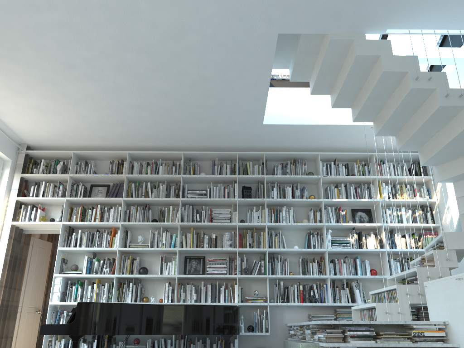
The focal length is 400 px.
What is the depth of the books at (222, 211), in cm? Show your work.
Edges: (212, 211), (231, 211)
True size ≈ 28.7 cm
Apparent size = 231 − 212 = 19 px
Distance from the camera = focal length × true size ÷ apparent size = 400 × 28.7 ÷ 19 = 604.2 cm
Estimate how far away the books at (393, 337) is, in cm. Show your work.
Edges: (375, 337), (410, 338)
True size ≈ 30.4 cm
Apparent size = √((410 − 375)² + (338 − 337)²) = 35 px
Distance from the camera = focal length × true size ÷ apparent size = 400 × 30.4 ÷ 35 = 347.4 cm
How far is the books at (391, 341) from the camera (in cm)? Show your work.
Edges: (376, 341), (410, 341)
True size ≈ 30.4 cm
Apparent size = 410 − 376 = 34 px
Distance from the camera = focal length × true size ÷ apparent size = 400 × 30.4 ÷ 34 = 357.6 cm
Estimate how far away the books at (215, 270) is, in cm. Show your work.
Edges: (207, 270), (227, 270)
True size ≈ 28.3 cm
Apparent size = 227 − 207 = 20 px
Distance from the camera = focal length × true size ÷ apparent size = 400 × 28.3 ÷ 20 = 566.0 cm
